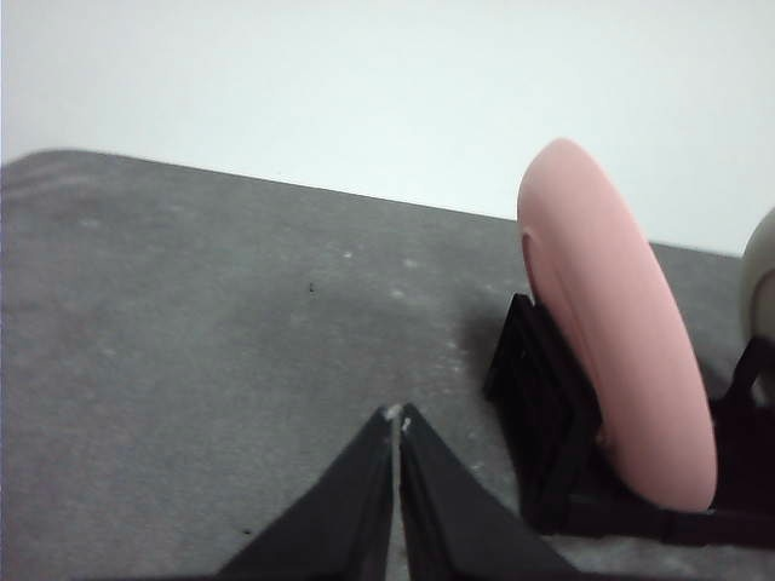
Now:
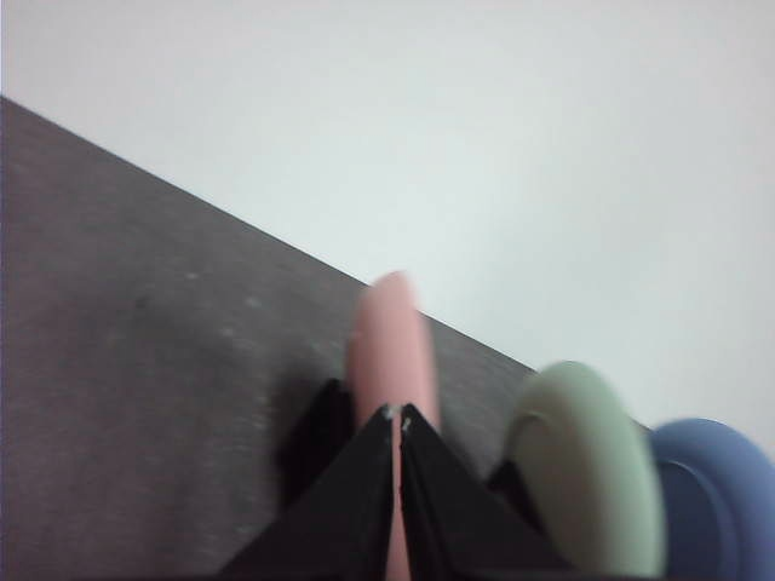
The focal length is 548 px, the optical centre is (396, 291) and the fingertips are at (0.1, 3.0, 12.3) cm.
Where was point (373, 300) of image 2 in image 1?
[537, 175]
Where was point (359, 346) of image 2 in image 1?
[537, 244]
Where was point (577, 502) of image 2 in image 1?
out of view
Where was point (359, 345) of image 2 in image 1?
[537, 242]
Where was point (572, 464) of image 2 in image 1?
out of view
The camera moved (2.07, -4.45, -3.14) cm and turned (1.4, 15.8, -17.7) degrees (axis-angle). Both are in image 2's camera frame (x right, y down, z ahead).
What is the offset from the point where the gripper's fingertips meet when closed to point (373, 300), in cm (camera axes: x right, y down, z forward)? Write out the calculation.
Same point in image 1: (537, 175)
Lens distortion: small
Without the rotation = (537, 175) rotated by (-1.4, -15.8, 17.7) degrees = (410, 217)
Parallax in y = 217 - 300 = -83 px
Pixels from centre = 217 - 291 = -74 px
Depth = (focal length * move down - pixels from centre * move ahead) / parallax = (548 * (-4.45) - (-74) * (-3.14)) / (-83) = (-2438.6 - 232.36) / (-83) = -2670.96 / (-83) = 32.2 cm
Right of the camera = (x - centre x) * depth / focal length = (373 - 396) * 32.2 / 548 = -1.4 cm
Down from the camera = (y - centre y) * depth / focal length = (300 - 291) * 32.2 / 548 = 0.5 cm
From the fingertips = (right, down, depth) - fingertips = (-1.4, 0.5, 32.2) - (0.1, 3.0, 12.3) = (-1.5, -2.5, 19.9) cm
Between the fingers? no
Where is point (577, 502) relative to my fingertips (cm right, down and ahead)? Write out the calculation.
Same point in image 1: out of view, so can't triangulate
Depth: about 34.5 cm
Right of the camera = (x - centre x) * depth / focal length = (577 - 396) * 34.5 / 548 = 11.4 cm
Down from the camera = (y - centre y) * depth / focal length = (502 - 291) * 34.5 / 548 = 13.3 cm
From the fingertips = (right, down, depth) - fingertips = (11.4, 13.3, 34.5) - (0.1, 3.0, 12.3) = (11.3, 10.3, 22.2) cm
Between the fingers? no
